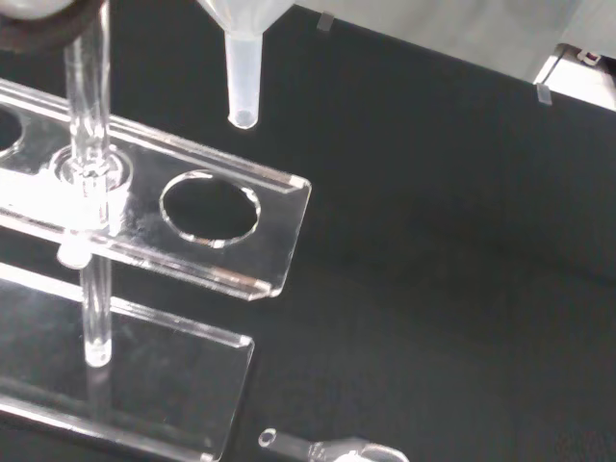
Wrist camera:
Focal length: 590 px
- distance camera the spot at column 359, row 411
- Roughly 17.0 inches.
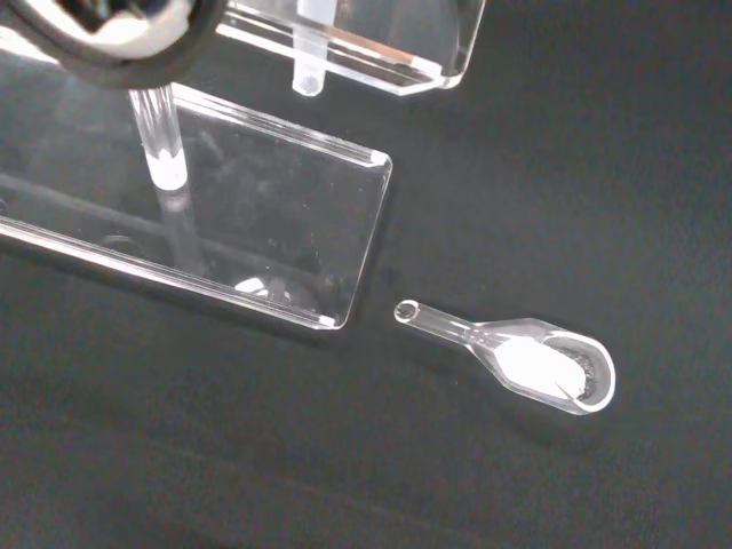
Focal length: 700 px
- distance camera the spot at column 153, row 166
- Roughly 12.3 inches.
